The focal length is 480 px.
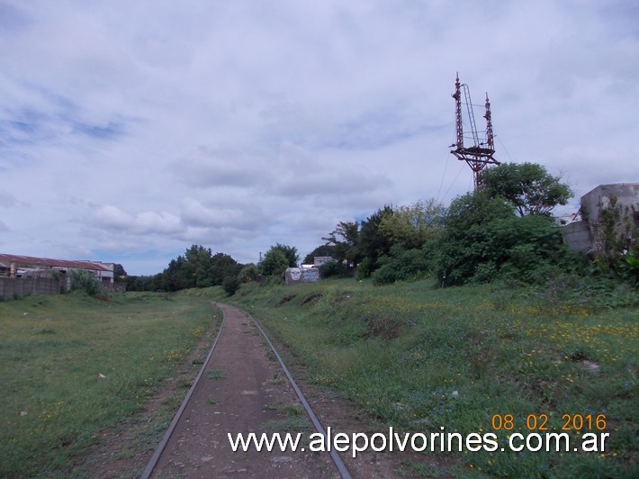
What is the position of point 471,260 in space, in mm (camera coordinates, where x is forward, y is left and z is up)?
(21609, -6767, -944)

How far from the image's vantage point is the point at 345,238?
54.6 metres

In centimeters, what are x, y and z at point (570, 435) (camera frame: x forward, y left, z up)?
(552, -286, -223)

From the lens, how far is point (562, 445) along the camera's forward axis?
5.41m

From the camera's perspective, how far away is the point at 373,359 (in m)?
11.2

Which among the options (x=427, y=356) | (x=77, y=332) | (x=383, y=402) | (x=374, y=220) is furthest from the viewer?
(x=374, y=220)

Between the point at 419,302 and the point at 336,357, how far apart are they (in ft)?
18.1

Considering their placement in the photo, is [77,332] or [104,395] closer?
[104,395]

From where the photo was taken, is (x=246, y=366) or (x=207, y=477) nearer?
(x=207, y=477)

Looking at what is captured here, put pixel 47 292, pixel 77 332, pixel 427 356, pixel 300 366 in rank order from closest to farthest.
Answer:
pixel 427 356, pixel 300 366, pixel 77 332, pixel 47 292

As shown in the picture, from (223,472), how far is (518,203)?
3429 centimetres

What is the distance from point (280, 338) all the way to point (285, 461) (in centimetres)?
1285

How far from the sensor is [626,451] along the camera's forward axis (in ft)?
16.2

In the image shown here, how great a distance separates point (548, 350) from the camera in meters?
8.03

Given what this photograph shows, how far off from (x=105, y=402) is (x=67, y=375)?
318 centimetres

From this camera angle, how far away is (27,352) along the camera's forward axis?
1444 cm

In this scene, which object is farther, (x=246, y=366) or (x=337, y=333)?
(x=337, y=333)

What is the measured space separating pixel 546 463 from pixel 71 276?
46.6 meters

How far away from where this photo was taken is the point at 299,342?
16.8 metres

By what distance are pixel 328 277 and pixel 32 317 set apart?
3353 centimetres

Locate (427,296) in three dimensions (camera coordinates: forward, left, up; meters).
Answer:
(19.62, -4.39, -2.32)

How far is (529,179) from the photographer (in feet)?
115

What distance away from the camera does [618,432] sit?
5.16 meters
